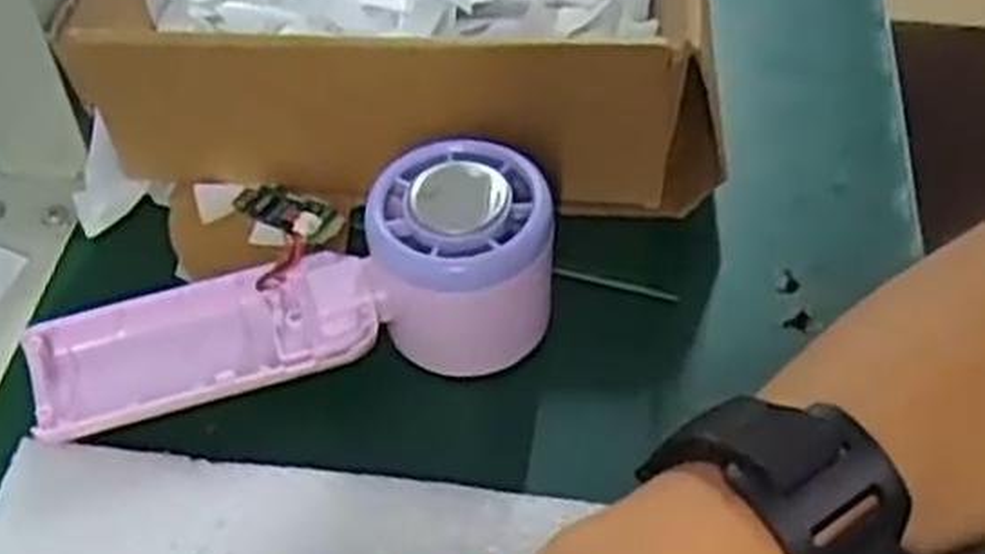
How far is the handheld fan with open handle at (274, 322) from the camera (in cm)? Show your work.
Endpoints: (25, 332), (554, 247)
Actual size ≈ 16.8 cm
Size in pixels = sqrt((554 - 25)^2 + (332 - 247)^2) = 536 px
Focal length ≈ 1150 px
Distance from the camera = focal length * actual size / size in pixels = 1150 * 16.8 / 536 = 36.0 cm
